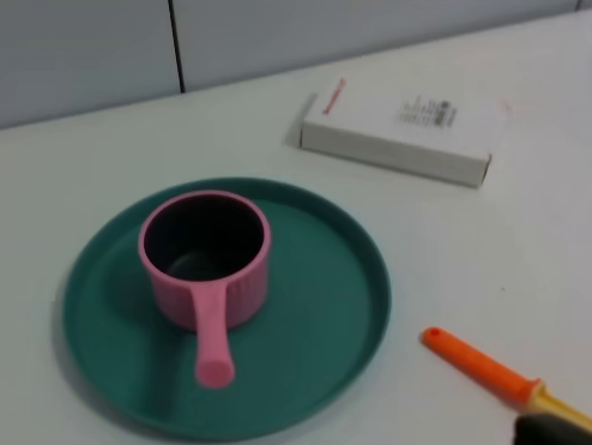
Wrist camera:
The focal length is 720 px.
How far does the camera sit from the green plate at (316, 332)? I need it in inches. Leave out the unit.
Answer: 19.5
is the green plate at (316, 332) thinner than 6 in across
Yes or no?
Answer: No.
